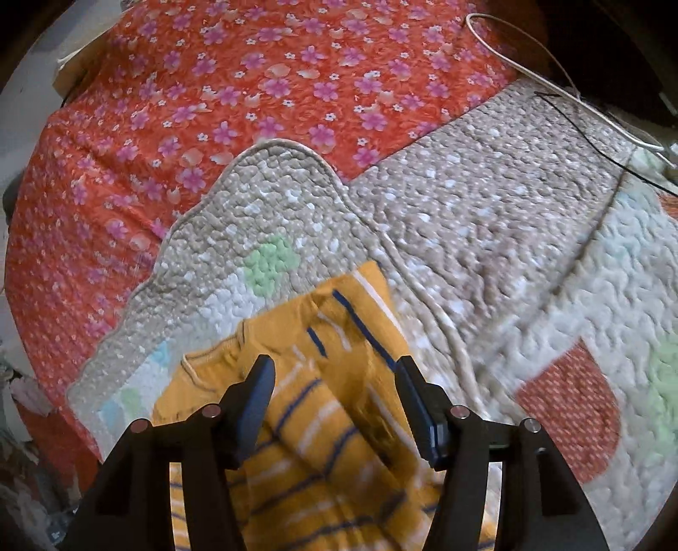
Q1. Looking at this photo, what's the depth of the spot at pixel (304, 292)?
A1. Around 27.1 centimetres

Q2. Check which of the spot at pixel (412, 86) and the spot at pixel (116, 307) is farther from the camera.
A2. The spot at pixel (116, 307)

Q3. Say the depth of the spot at pixel (202, 397).
A3. Around 27.6 centimetres

Q4. How far are the spot at pixel (116, 307) and the spot at pixel (131, 190) from each other?
A4. Around 20.0 centimetres

Q5. Is the spot at pixel (425, 123) more than 50 centimetres from where the picture was taken?
A5. No

Q6. What's the depth of the spot at pixel (131, 190) in this frame?
A6. Around 25.2 centimetres

Q7. 50 centimetres: is the spot at pixel (486, 157) farther than that from the camera?
A7. No

